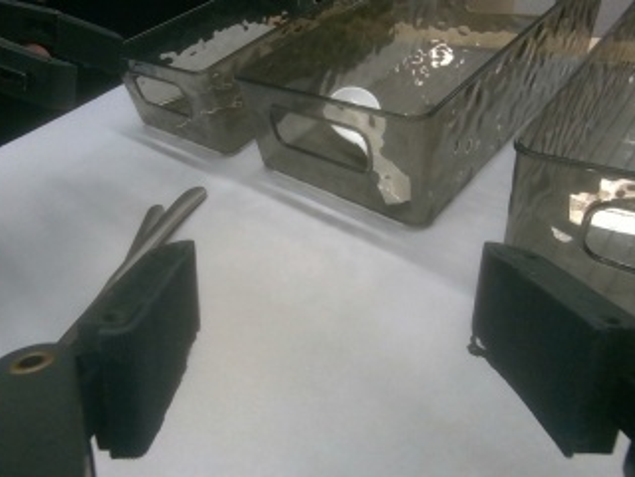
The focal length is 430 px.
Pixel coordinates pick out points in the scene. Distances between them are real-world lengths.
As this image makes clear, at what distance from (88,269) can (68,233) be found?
55 millimetres

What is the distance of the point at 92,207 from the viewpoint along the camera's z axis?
0.35 m

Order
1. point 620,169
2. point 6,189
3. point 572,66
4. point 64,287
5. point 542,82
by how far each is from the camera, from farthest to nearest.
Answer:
point 6,189 → point 572,66 → point 542,82 → point 64,287 → point 620,169

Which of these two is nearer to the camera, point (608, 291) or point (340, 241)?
point (608, 291)

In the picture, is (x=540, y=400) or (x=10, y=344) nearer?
(x=540, y=400)

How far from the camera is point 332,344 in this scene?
0.718 feet

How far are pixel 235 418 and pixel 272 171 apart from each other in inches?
7.73

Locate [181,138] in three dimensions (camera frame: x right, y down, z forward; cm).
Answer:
(-13.0, -9.6, 40.6)

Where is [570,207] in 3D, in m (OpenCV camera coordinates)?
(0.105, -0.013, 0.183)

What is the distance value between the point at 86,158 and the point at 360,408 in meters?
0.36

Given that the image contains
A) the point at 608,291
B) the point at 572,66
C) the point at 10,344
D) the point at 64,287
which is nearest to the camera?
the point at 608,291

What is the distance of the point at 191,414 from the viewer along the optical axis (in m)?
0.20

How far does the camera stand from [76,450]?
0.05m

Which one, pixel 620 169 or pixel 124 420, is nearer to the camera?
pixel 124 420

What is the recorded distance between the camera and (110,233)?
1.046 ft

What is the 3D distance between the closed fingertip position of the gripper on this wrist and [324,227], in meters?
0.17

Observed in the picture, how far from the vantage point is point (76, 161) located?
0.41 metres

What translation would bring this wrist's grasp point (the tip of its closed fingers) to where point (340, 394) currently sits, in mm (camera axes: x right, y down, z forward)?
(7, 65, 87)

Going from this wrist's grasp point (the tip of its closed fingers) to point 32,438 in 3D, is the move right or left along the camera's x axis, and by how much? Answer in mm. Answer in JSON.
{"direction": "left", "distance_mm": 36}

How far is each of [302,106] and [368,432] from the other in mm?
184

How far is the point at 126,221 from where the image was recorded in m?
0.33

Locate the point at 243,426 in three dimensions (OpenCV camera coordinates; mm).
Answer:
(-34, 86, 196)

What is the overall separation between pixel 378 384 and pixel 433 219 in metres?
0.11

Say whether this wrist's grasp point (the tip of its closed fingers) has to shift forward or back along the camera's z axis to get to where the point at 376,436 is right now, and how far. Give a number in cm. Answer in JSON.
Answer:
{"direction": "forward", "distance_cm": 7.1}

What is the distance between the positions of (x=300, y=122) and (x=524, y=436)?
206 millimetres

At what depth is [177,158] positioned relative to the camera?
1.254 feet

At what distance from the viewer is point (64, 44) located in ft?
0.89
